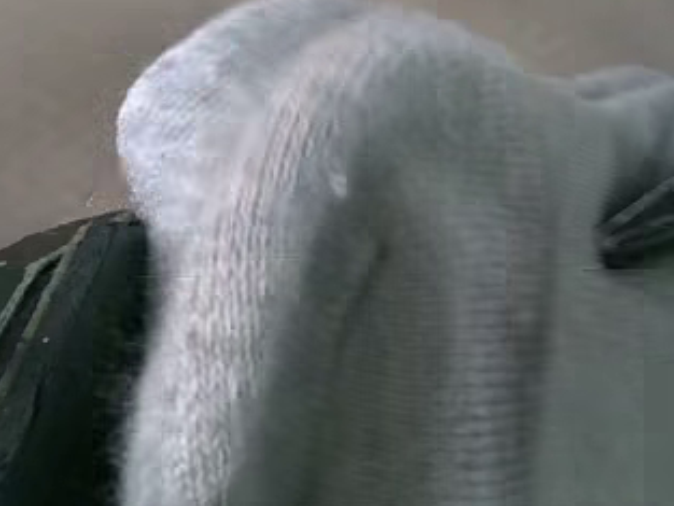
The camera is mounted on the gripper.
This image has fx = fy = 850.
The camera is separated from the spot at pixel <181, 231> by 8.0cm.
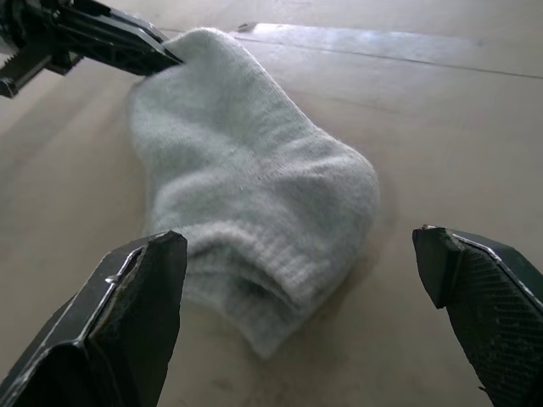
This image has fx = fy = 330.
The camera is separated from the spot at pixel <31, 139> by 24.4cm.
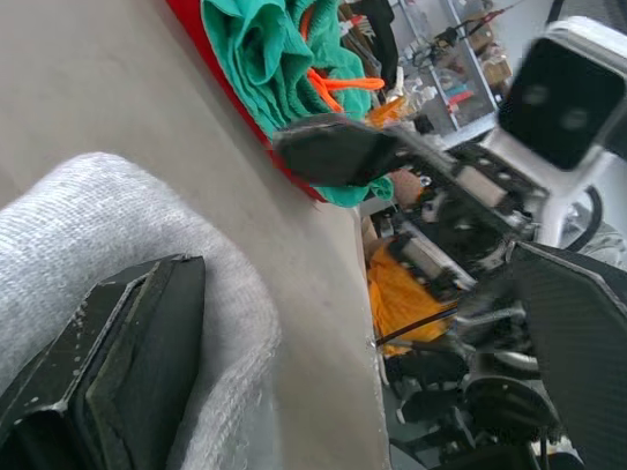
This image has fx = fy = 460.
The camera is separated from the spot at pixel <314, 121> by 15.8cm.
